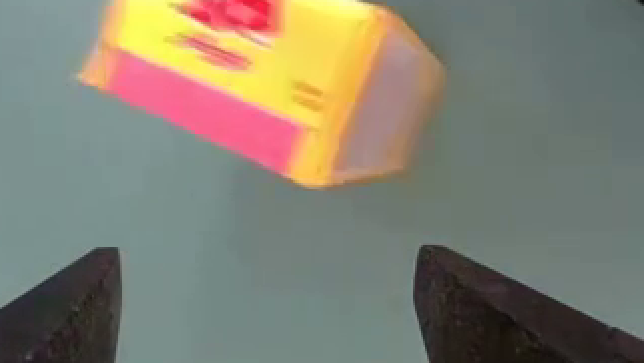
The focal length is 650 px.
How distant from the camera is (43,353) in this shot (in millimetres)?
66

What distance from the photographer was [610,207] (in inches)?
9.62

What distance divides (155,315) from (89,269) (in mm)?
217

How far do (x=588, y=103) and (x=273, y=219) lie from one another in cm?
12.7

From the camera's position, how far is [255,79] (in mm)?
148

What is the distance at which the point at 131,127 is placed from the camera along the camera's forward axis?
29.8 cm

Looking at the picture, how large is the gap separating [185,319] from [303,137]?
173 millimetres

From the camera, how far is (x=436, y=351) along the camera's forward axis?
0.330 feet

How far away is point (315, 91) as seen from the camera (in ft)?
0.47

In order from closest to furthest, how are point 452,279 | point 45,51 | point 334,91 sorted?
point 452,279
point 334,91
point 45,51

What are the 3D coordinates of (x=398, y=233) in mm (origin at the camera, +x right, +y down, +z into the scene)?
(29, 21, 264)

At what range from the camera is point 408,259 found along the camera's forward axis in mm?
264

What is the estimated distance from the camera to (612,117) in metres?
0.24

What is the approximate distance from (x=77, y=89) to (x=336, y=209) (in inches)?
5.63

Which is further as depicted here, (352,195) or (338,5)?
(352,195)

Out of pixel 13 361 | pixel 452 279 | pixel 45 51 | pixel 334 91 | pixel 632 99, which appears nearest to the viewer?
pixel 13 361

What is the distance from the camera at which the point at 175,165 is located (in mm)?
292

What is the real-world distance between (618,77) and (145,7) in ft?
0.56

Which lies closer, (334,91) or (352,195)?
(334,91)

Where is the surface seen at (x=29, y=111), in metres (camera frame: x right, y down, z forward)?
(-0.151, -0.036, 0.315)

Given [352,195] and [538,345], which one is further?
[352,195]

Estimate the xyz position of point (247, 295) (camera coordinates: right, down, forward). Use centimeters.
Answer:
(-3.3, 5.0, 28.3)

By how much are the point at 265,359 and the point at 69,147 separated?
14.1 cm
